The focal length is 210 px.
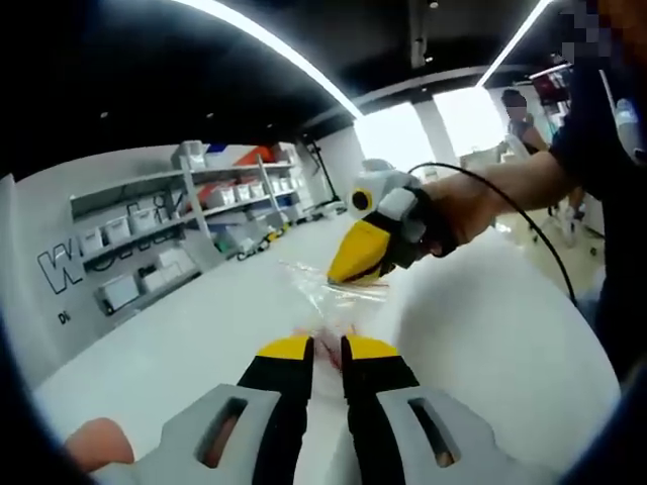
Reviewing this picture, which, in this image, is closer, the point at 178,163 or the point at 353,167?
the point at 178,163

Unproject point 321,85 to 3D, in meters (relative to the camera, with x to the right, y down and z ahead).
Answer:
(-0.088, -2.367, 2.583)

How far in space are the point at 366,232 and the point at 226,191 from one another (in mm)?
2916

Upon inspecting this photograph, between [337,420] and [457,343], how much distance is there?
108 millimetres

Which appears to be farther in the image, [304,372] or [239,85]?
[239,85]

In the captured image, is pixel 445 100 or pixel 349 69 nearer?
pixel 349 69

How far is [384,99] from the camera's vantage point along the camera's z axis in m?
4.266

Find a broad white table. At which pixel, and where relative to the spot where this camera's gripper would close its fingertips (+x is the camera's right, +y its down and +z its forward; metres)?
(485, 323), offset (0.136, 0.018, 0.010)

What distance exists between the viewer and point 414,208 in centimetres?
15.4

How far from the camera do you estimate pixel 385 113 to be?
4475 mm

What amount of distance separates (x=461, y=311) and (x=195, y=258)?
1.565 m

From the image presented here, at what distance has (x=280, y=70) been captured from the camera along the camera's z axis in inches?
92.86

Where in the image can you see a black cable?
(543, 237)

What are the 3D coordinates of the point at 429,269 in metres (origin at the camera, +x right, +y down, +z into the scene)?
(0.139, 0.036, 0.270)

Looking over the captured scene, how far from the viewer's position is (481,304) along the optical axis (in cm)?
15.8

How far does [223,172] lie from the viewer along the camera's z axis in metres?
2.620

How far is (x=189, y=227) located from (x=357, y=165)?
13.817 ft

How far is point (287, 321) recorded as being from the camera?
0.892 ft

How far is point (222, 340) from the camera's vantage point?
26.7 cm
